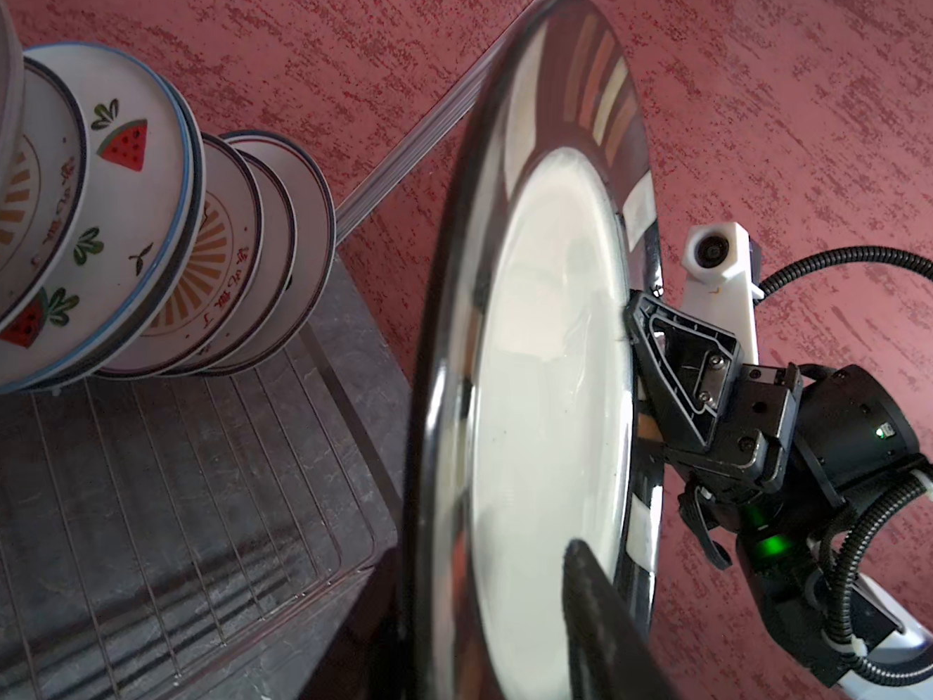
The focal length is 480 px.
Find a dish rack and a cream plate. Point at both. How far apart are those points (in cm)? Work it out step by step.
Dish rack: pixel (76, 544), depth ≈ 29.1 cm
Cream plate: pixel (133, 217), depth ≈ 27.2 cm
Gap in the image plane ≈ 19.2 cm
Depth gap = 29.1 - 27.2 = 1.9 cm
Distance = √(gap in the image plane² + depth gap²) = √(19.2² + 1.9²) = 19.3 cm
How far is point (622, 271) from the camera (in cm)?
20.7
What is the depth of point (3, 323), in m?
0.217
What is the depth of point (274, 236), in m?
0.372
